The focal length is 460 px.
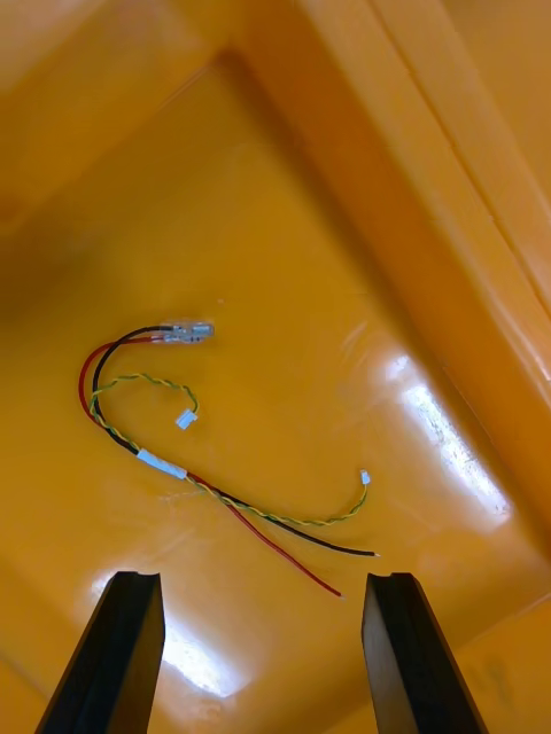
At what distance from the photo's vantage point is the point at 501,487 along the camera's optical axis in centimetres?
22.5

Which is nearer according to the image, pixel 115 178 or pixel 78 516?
pixel 115 178

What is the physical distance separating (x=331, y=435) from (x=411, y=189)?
117mm

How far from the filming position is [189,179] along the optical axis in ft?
0.608

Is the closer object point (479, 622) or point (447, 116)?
point (447, 116)

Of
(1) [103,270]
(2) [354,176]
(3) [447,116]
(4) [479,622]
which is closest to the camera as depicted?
(3) [447,116]

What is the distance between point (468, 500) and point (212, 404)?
137 mm

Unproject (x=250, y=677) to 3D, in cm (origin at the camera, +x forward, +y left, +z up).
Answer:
(24.5, 0.8, -17.0)

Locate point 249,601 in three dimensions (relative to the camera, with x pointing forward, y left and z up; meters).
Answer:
(0.233, 0.008, -0.122)

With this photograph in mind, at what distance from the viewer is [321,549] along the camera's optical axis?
0.748 ft

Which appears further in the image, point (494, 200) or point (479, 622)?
point (479, 622)

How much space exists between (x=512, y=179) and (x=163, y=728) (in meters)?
0.311

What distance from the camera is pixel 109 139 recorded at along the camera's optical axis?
0.179 m

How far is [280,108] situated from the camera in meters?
0.180

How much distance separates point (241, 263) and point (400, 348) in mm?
81

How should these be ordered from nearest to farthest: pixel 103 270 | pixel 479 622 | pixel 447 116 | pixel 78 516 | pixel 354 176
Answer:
pixel 447 116
pixel 354 176
pixel 103 270
pixel 78 516
pixel 479 622

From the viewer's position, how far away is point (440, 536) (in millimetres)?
230

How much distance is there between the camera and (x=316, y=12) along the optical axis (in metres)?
0.121

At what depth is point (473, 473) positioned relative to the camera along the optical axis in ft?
0.728

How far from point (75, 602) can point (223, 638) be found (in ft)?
0.258

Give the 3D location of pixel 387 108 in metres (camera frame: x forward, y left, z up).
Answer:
(0.123, -0.033, 0.071)

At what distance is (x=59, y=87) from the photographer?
13.4cm

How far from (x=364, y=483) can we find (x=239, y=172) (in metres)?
0.152
